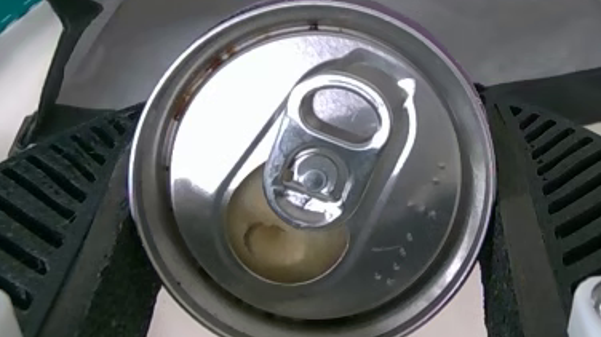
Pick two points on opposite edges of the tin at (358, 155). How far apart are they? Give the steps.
Physical size ~ 5.3 cm
Opposite edges: (152, 259), (477, 97)
Size in the image = sqrt((477 - 152)**2 + (259 - 97)**2) = 363 px
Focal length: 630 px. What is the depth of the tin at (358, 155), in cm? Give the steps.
Depth = focal length * physical size / size in the image = 630 * 5.3 / 363 = 9.2 cm
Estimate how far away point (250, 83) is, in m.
0.094
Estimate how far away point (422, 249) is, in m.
0.094
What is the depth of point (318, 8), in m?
0.094
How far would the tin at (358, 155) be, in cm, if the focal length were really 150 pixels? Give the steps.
Depth = focal length * physical size / size in the image = 150 * 5.3 / 363 = 2.2 cm
